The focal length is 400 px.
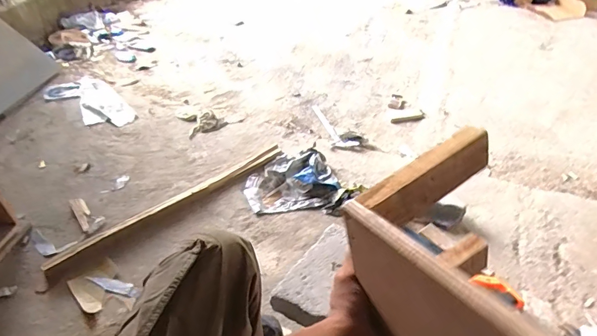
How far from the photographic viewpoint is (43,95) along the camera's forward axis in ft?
5.328

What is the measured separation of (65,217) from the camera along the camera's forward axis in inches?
46.98

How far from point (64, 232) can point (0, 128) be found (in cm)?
70.0

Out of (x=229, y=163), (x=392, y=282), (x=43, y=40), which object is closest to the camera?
(x=392, y=282)

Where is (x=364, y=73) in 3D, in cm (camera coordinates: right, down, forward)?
(34.1, -48.7, 204.3)

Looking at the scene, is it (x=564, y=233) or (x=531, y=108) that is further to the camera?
(x=531, y=108)

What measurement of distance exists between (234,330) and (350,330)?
0.139 m

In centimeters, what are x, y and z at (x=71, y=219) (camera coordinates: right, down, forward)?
(-67.9, 15.5, 118.9)

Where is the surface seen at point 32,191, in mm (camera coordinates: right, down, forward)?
(-861, 77, 1284)

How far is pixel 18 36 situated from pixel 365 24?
1.865 metres

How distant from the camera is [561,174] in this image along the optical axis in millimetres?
1419

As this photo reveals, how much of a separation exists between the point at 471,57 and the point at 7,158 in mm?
2176

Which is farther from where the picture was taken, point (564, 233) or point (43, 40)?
point (43, 40)

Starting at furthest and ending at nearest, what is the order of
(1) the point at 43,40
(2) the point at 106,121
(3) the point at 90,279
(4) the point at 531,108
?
(1) the point at 43,40 → (4) the point at 531,108 → (2) the point at 106,121 → (3) the point at 90,279

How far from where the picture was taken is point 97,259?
3.496 feet

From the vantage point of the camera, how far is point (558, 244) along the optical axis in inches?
44.64

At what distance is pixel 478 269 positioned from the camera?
0.591 meters

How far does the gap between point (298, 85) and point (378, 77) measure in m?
0.412

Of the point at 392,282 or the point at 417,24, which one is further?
the point at 417,24

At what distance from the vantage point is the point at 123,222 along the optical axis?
1.152 meters

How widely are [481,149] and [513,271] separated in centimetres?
73.2

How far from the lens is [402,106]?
1.755 meters

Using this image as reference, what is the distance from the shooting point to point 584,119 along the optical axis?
5.585 ft
